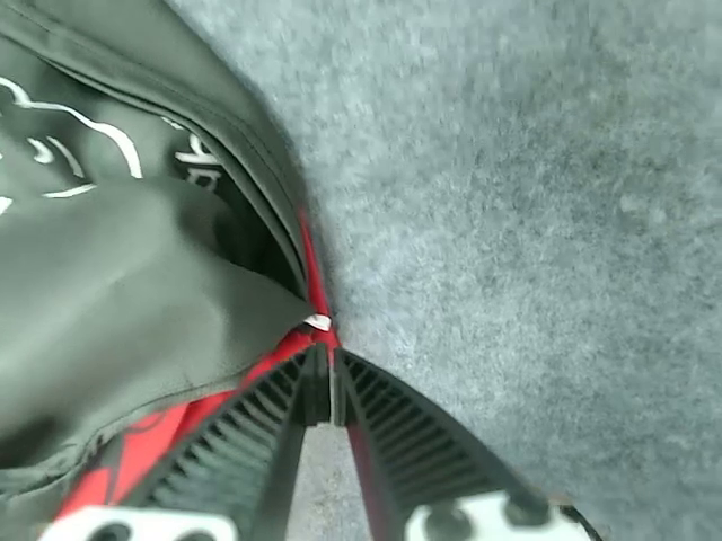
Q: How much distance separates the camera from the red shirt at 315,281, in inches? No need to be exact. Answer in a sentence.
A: From the lens, the red shirt at 315,281 is about 9 in away.
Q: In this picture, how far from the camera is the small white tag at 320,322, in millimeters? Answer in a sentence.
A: Relative to the camera, the small white tag at 320,322 sits at a depth of 216 mm.
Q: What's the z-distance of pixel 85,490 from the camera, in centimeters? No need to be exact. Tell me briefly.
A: Pixel 85,490 has a depth from the camera of 17 cm.
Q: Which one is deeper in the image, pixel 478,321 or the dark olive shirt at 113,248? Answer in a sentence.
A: Of the dark olive shirt at 113,248 and pixel 478,321, the more distant from the viewpoint is pixel 478,321.
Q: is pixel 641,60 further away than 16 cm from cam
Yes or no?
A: Yes.
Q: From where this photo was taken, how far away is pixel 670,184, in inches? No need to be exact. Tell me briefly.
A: The range from the camera to pixel 670,184 is 9 in.
